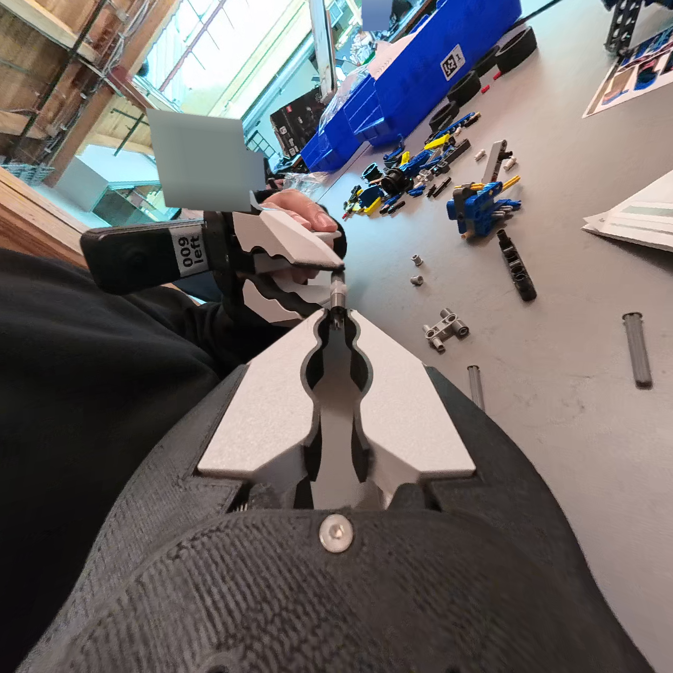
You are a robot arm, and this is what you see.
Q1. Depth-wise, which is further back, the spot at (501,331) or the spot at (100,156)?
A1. spot at (100,156)

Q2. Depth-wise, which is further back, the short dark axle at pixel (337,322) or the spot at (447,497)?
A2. short dark axle at pixel (337,322)

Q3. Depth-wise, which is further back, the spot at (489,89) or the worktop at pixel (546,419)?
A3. spot at (489,89)

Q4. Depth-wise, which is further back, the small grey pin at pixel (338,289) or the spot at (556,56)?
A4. spot at (556,56)

